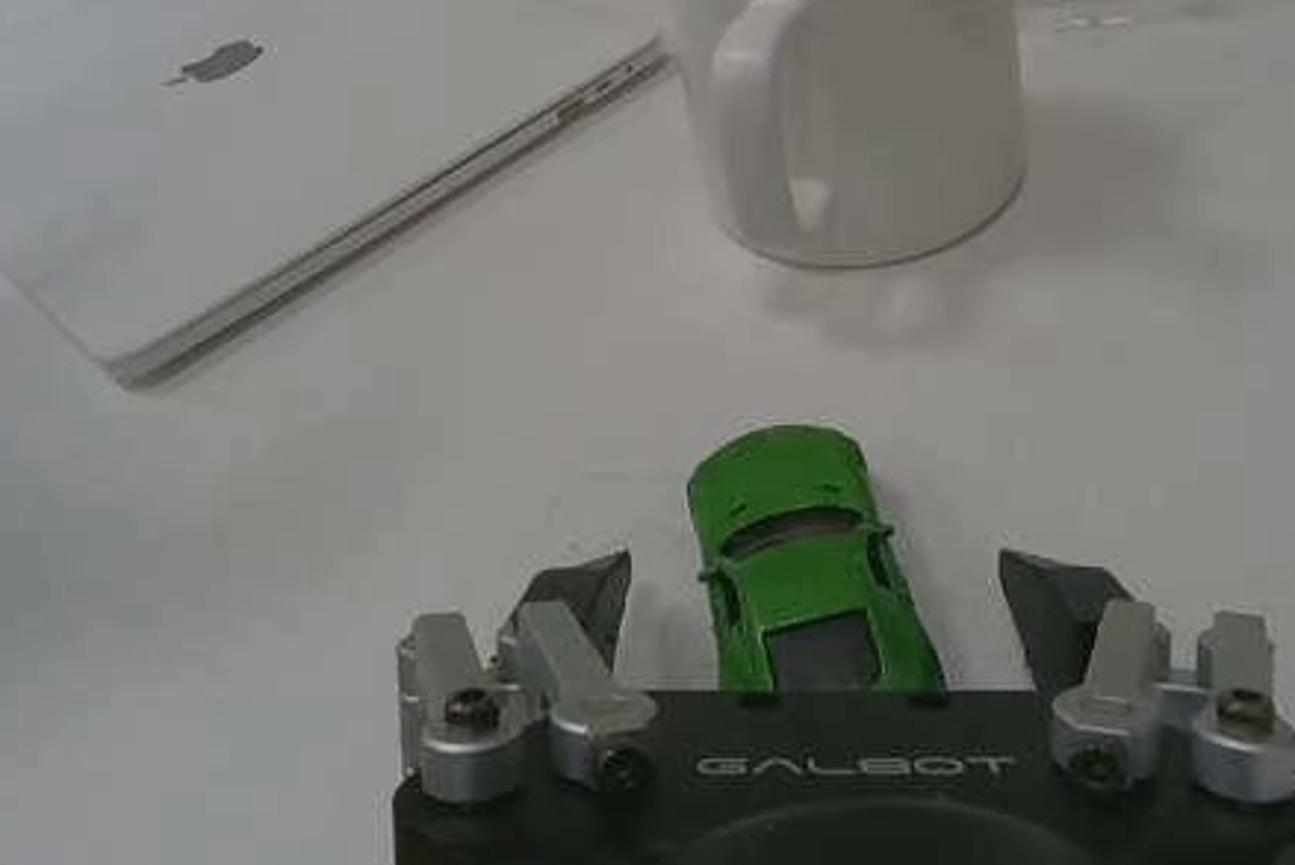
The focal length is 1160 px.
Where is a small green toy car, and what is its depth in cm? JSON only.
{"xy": [806, 571], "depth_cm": 20.9}
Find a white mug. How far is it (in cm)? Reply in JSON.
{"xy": [848, 22], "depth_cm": 26.4}
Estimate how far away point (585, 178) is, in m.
0.37
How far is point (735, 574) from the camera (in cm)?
21.2
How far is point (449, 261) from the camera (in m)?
0.34
